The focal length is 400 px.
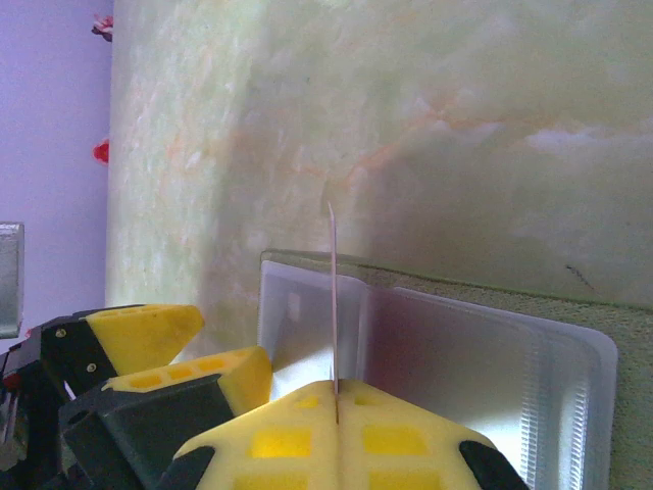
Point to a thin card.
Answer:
(334, 296)

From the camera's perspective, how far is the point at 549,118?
94 millimetres

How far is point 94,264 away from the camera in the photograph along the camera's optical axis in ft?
1.91

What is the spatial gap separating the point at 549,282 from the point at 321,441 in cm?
6.5

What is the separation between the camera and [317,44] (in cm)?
16.5

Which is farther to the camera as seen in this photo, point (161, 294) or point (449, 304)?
point (161, 294)

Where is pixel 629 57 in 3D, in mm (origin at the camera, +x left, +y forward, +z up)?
(-63, 82, 39)

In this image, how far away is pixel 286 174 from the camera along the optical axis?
0.18 meters

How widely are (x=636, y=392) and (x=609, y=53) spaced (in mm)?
72

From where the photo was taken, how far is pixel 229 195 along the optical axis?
0.23 meters

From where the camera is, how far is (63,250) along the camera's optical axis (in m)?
0.56

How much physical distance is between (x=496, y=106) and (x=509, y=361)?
6.6cm

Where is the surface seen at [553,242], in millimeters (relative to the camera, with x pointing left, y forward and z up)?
(-53, 93, 1)

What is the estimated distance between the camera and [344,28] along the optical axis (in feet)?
0.50

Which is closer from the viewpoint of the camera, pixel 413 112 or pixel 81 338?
pixel 413 112

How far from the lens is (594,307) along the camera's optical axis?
3.40 inches

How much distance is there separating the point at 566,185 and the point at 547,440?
0.06 meters

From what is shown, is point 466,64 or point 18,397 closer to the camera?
point 466,64
